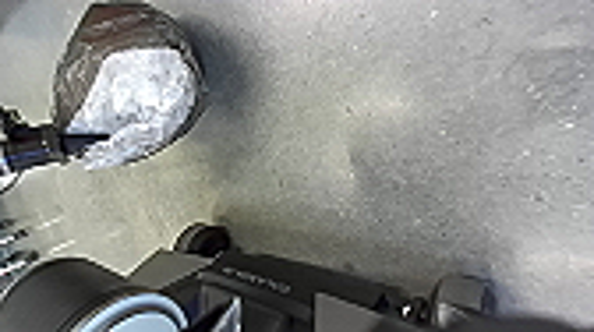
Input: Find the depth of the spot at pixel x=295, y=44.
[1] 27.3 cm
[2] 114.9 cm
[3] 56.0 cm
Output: 3
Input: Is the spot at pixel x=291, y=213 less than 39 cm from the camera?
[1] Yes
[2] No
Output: 2
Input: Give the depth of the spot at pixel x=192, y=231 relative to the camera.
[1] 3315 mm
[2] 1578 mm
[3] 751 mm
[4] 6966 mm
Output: 3
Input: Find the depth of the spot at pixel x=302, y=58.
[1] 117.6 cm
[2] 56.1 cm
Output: 2
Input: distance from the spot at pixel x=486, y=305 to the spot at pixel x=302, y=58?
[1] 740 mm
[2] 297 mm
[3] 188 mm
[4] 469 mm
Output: 4
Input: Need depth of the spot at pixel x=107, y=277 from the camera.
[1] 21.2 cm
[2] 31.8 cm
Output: 2
